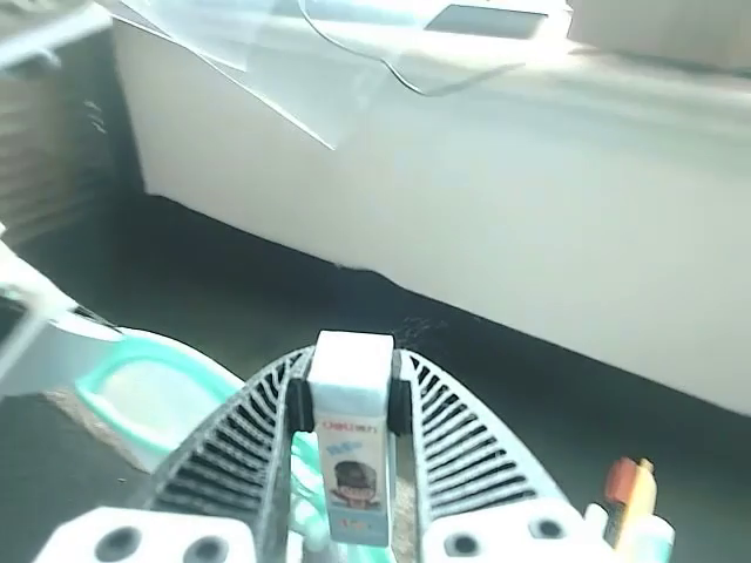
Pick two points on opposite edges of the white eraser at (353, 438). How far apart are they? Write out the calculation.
True size ≈ 1.7 cm
Edge pixels: (317, 438), (389, 439)
Size in the image = √((389 − 317)² + (439 − 438)²) = 72 px
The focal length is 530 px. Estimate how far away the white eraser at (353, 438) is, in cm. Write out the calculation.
Distance = focal length × true size ÷ size in the image = 530 × 1.7 ÷ 72 = 12.5 cm
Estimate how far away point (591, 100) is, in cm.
40.0
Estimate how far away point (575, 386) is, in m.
0.496
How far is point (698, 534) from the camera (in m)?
0.377
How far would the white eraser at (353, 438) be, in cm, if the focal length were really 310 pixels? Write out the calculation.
Distance = focal length × true size ÷ size in the image = 310 × 1.7 ÷ 72 = 7.3 cm
